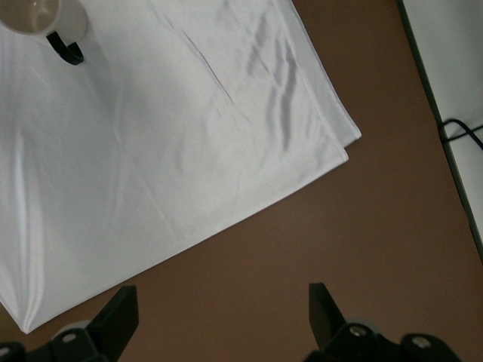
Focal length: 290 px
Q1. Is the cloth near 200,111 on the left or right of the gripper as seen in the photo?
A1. Left

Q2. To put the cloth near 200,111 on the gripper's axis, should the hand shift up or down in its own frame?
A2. Up

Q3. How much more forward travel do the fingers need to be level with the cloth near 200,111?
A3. 35.2 cm

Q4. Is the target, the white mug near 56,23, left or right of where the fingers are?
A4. Left

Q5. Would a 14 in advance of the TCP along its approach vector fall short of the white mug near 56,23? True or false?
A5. False

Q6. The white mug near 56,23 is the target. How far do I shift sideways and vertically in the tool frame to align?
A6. 23.4 cm to the left, then 24.3 cm up

